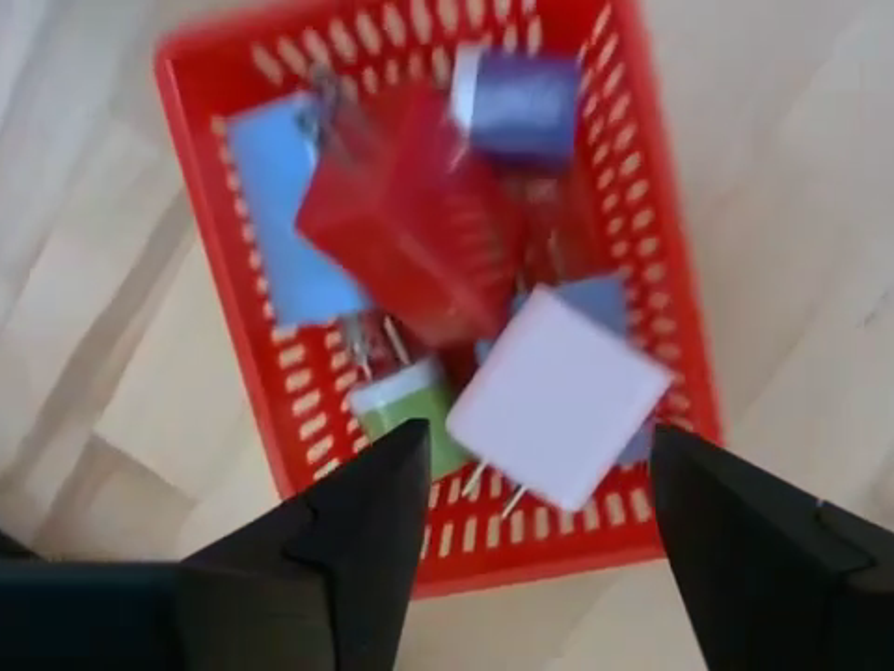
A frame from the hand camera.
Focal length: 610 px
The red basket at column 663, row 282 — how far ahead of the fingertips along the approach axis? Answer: 1.8 inches or so.
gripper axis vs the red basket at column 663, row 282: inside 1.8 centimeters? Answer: no
